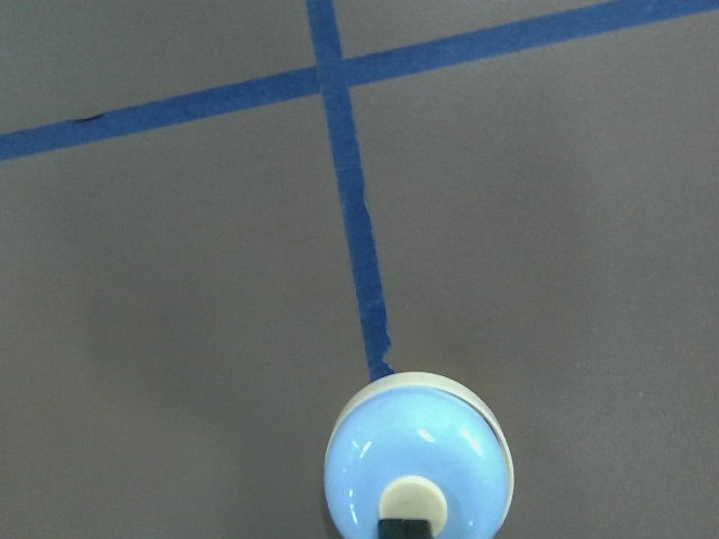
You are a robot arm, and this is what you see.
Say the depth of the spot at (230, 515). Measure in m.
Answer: About 0.20 meters from the camera.
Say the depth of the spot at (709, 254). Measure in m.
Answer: About 0.18 meters from the camera.
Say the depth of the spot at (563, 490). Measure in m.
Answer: About 0.19 meters from the camera.
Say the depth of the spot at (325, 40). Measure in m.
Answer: About 0.19 meters from the camera.
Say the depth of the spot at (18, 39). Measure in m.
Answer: About 0.21 meters from the camera.
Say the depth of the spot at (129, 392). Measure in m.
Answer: About 0.21 meters from the camera.
